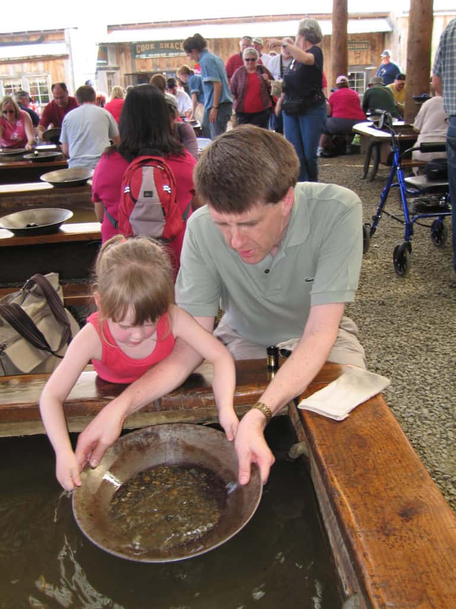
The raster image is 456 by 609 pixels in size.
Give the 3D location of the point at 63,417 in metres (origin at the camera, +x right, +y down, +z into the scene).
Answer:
(-0.47, 0.32, 1.52)

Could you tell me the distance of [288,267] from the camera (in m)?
1.77

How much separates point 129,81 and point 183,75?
7.95 metres

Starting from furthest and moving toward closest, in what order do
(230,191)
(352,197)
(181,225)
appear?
(181,225) → (352,197) → (230,191)

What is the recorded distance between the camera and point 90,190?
4.72 metres

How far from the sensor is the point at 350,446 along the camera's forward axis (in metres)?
1.28

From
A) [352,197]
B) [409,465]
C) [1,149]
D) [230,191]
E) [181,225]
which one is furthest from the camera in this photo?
[1,149]

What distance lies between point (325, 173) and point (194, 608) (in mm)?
7329

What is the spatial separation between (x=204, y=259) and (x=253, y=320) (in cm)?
31

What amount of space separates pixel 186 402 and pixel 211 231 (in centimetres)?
57

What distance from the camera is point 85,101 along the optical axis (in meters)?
5.63

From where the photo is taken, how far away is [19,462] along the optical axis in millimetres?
1718

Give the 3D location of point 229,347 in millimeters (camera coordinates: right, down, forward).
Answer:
(6, 165, 2068)

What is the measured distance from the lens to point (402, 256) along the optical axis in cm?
395

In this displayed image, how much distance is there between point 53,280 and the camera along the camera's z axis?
259 centimetres

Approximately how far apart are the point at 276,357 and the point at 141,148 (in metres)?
1.76

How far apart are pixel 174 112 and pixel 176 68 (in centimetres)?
1331

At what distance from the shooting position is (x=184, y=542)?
4.30ft

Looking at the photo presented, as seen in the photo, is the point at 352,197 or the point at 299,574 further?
the point at 352,197

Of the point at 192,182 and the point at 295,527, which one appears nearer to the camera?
the point at 295,527

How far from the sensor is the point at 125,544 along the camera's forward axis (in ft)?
4.27

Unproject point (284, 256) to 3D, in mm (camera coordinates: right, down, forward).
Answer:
(185, -157, 1751)

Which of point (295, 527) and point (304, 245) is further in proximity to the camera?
point (304, 245)
